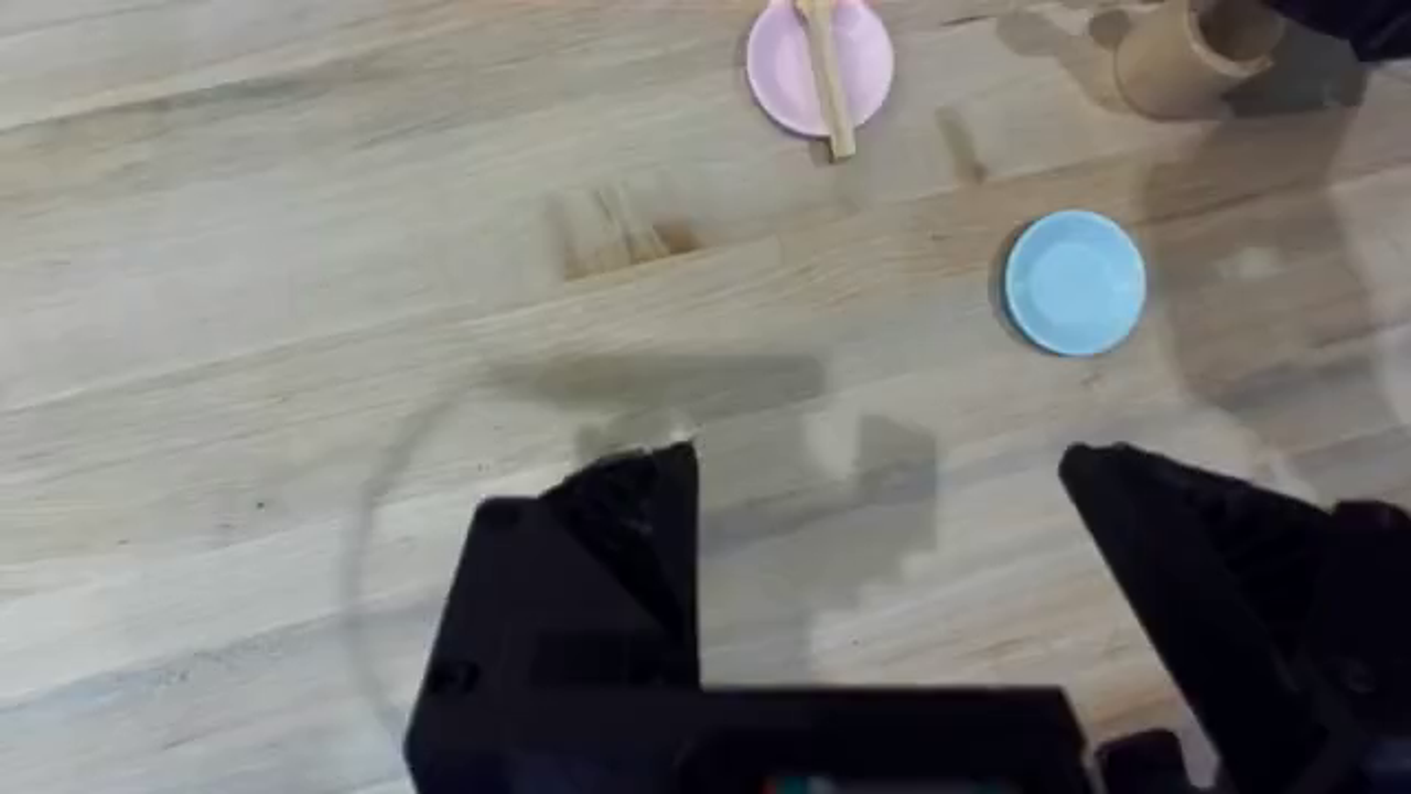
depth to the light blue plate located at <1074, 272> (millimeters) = 442
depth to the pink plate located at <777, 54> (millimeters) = 429
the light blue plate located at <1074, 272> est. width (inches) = 3.1
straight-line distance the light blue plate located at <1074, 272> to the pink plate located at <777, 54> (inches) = 7.9
